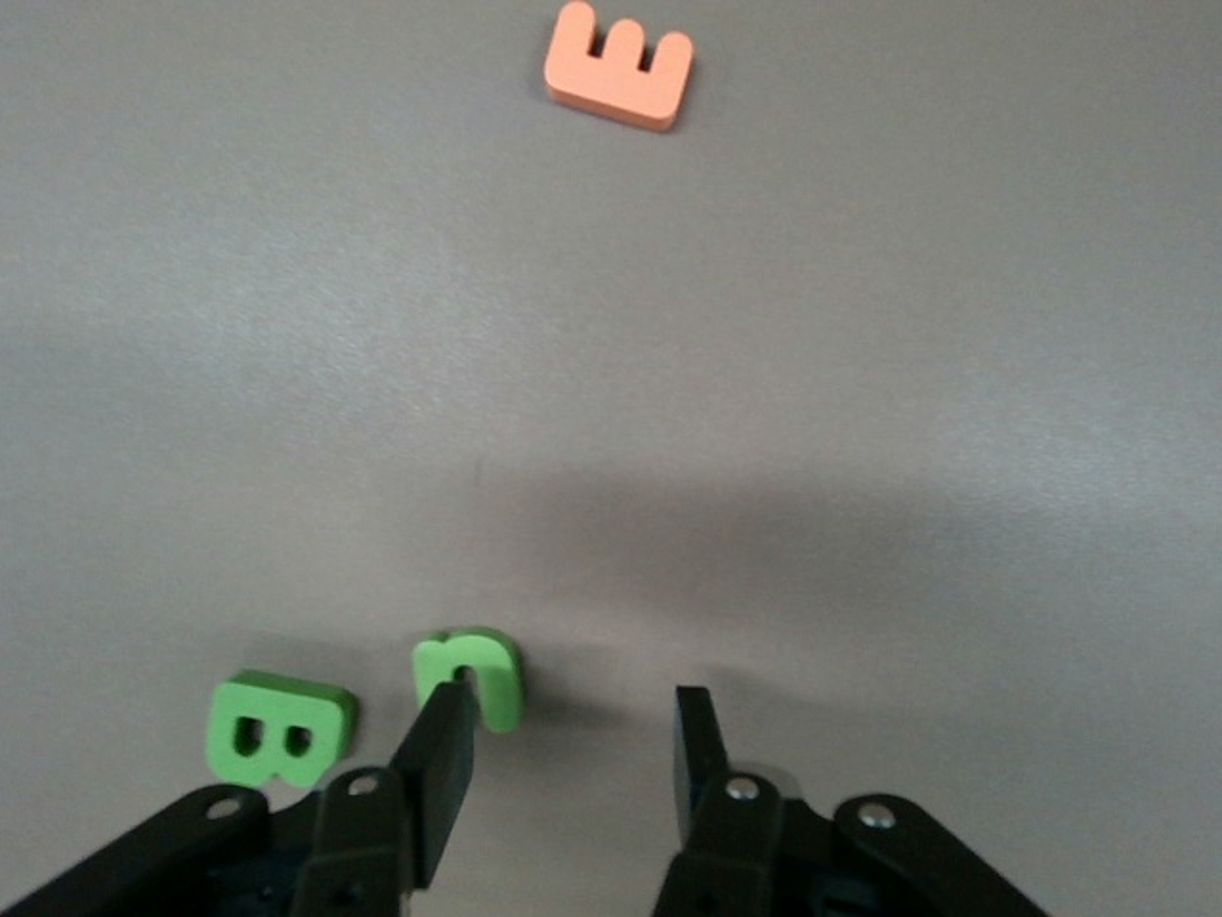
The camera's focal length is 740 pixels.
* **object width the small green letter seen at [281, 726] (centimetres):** 3.2
